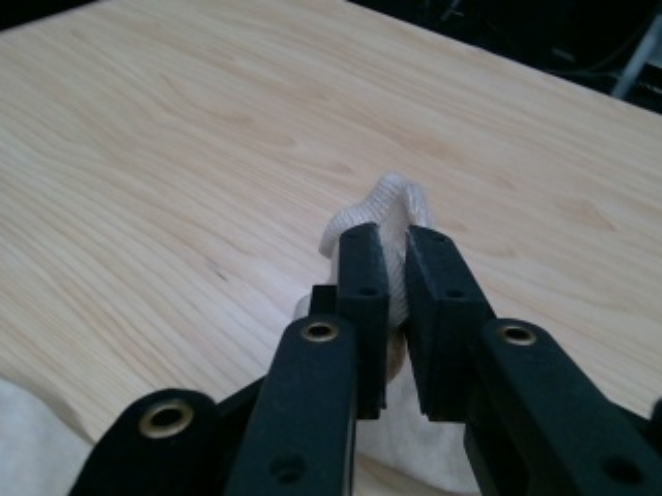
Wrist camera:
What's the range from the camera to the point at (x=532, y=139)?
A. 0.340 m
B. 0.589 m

A

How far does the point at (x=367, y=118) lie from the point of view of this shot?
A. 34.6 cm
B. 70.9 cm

A

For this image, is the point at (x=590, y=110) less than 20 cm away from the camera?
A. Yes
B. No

B

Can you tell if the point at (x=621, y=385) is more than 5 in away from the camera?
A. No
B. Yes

B

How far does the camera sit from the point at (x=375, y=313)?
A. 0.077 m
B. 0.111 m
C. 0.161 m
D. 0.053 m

A

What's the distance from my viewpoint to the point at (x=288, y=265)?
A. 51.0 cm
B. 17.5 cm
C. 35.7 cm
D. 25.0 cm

D

